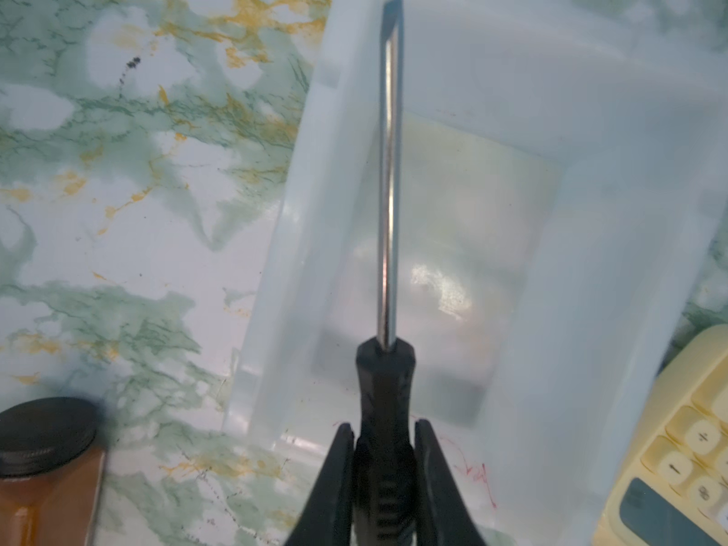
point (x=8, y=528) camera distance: 6 in
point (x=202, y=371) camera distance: 7 in
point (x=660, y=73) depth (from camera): 3 in
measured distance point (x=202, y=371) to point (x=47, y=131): 6 in
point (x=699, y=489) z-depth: 6 in
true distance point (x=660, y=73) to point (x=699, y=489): 7 in
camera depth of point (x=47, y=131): 7 in
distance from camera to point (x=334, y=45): 3 in
